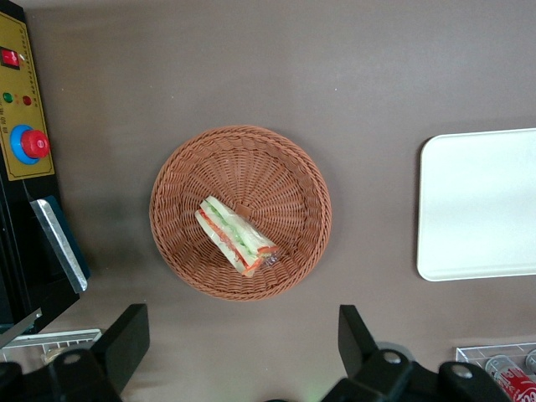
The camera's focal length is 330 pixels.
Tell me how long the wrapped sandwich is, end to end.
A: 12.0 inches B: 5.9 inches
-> B
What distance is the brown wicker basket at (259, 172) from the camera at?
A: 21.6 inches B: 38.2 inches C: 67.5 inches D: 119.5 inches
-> A
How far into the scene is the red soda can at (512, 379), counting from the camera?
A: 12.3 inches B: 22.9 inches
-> B
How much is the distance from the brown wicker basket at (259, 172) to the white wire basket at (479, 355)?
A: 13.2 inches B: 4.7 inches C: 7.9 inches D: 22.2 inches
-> D
